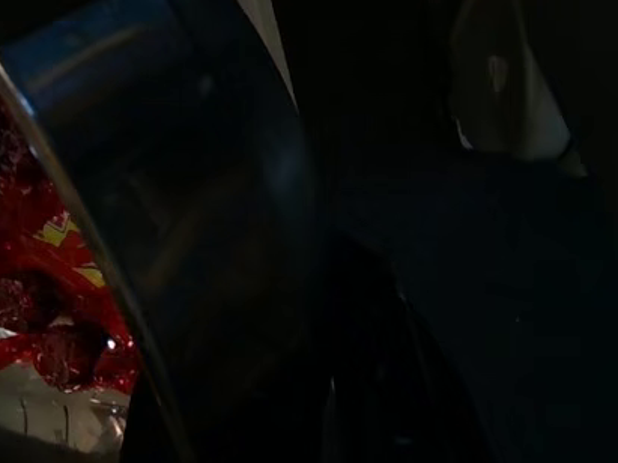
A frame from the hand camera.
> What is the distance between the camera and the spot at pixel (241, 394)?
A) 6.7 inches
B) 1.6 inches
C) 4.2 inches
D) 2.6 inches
D)
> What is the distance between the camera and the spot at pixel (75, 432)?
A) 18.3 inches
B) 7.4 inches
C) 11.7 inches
B)
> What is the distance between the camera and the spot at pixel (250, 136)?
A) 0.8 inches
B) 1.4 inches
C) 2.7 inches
C)
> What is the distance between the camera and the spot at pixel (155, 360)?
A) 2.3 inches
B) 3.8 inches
A)
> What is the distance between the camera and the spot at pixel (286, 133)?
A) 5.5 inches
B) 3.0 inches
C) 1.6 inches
B)
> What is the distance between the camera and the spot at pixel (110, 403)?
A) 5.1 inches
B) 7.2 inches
B)
